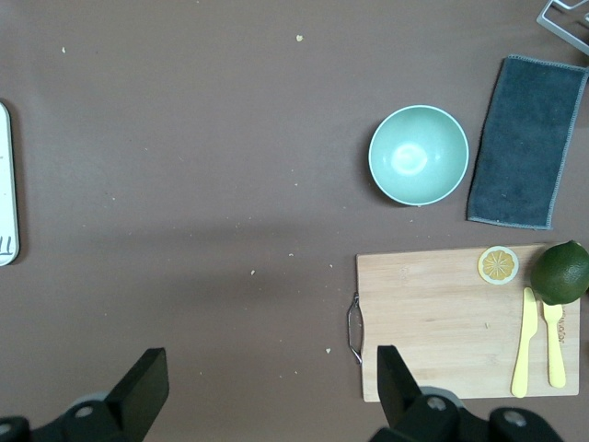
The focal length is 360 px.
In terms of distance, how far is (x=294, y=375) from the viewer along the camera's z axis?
57.1 centimetres

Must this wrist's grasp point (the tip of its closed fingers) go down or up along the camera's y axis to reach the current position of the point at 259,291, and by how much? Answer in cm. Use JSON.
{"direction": "down", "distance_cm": 4.9}

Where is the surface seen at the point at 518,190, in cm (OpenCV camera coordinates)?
(32.8, -4.8, 52.1)

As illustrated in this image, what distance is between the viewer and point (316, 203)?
54.1cm

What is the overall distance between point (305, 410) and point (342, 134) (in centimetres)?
44.2

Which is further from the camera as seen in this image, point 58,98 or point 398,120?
point 58,98

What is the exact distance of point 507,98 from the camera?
507mm

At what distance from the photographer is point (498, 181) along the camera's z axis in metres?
0.521

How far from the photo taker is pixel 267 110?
1.739ft

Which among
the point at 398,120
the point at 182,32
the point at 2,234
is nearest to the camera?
the point at 398,120

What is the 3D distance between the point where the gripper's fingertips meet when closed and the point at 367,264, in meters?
0.388

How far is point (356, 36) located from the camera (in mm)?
513

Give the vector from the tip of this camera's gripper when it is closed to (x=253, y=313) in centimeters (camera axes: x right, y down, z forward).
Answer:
(-5.7, 8.5, 40.0)

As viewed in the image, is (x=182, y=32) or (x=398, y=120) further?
(x=182, y=32)

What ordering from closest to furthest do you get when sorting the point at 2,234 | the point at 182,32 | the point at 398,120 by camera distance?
the point at 398,120
the point at 182,32
the point at 2,234

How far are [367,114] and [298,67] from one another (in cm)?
12.3

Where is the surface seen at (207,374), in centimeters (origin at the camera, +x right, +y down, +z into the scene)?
(-14.5, 24.8, 57.9)

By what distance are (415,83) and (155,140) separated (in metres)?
0.398

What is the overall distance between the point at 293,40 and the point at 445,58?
0.223m

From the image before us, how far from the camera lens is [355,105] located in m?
0.524

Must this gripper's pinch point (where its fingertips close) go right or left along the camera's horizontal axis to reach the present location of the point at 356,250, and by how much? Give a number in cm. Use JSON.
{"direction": "right", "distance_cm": 10.3}

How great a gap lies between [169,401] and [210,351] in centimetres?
11.5

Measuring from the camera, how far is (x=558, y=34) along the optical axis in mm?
506

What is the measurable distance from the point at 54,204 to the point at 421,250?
1.896ft

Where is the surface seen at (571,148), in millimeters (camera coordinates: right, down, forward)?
(403, -108, 517)

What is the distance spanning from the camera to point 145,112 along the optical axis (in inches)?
21.20

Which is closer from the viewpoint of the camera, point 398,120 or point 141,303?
point 398,120
